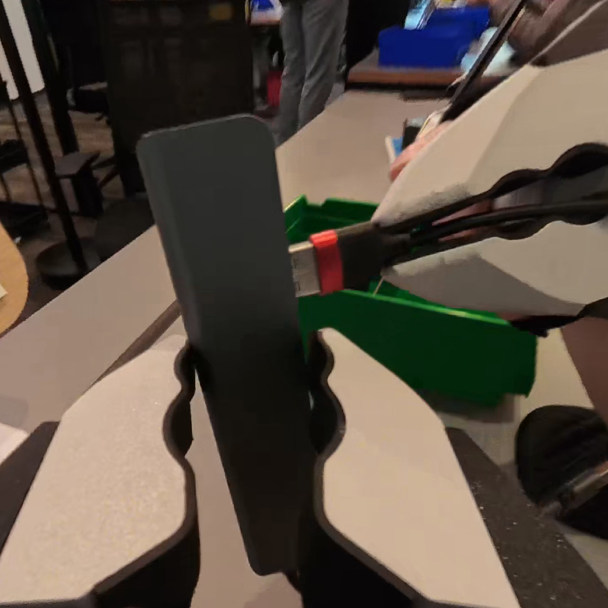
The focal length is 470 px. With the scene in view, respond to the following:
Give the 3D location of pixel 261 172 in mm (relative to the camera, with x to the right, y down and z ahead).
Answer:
(-10, -26, 105)

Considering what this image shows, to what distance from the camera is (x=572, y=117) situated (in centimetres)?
13.4

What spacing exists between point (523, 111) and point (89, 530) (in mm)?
132

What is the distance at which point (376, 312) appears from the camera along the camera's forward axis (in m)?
0.430

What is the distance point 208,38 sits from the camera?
60.78 inches

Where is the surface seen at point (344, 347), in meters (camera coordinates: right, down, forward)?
(0.010, 0.012, 0.119)

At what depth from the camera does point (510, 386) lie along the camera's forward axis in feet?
1.405

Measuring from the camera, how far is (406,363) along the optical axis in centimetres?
45.4

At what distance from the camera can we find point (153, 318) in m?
0.568

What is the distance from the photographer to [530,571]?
0.065 meters

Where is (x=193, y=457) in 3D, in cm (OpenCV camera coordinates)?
(-9.7, 13.8, 38.7)

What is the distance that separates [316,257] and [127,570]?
0.257 feet

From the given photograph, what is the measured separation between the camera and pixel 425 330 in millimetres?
423

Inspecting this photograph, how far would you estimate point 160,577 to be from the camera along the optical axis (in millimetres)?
62
